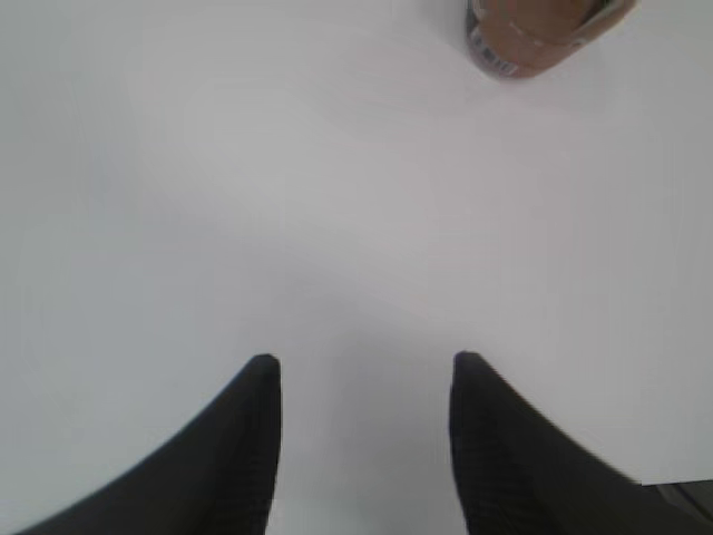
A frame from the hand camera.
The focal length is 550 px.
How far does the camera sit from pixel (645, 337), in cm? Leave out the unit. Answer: 30.5
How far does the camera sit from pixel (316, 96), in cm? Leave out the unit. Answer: 28.1
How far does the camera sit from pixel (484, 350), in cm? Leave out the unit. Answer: 29.6
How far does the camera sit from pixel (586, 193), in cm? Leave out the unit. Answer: 29.8
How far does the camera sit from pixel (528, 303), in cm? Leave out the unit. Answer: 29.8
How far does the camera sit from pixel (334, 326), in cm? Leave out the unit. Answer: 28.8
